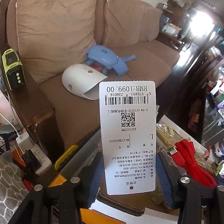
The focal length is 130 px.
[INFO] the sofa at column 72, row 105 observed depth: 51.6 centimeters
[INFO] the white price tag at column 128, row 134 depth estimate: 11.2 centimeters
[INFO] gripper opening for the white price tag at column 128, row 134: 4.9 centimeters
